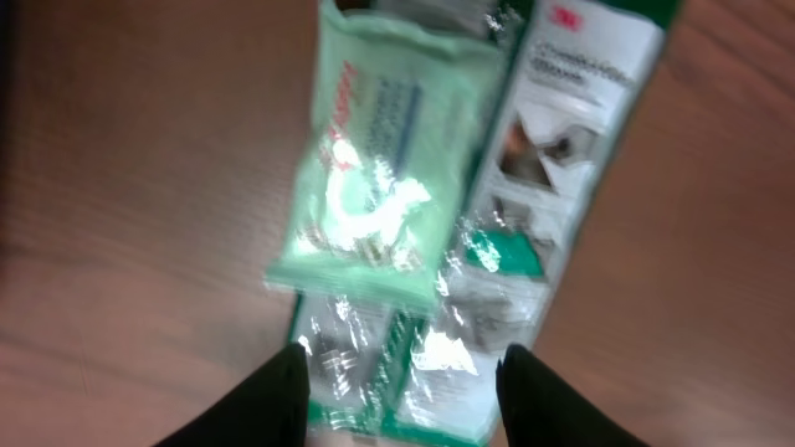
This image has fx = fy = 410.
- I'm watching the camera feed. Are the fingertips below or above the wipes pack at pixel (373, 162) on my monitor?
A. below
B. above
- A. below
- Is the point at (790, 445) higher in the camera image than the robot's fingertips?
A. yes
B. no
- B. no
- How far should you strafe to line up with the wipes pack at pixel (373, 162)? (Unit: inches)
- left by 0.4in
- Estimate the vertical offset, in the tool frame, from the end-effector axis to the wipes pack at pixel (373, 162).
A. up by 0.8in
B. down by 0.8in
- A. up by 0.8in
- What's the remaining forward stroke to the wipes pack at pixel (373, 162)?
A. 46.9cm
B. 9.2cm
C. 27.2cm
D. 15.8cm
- B. 9.2cm
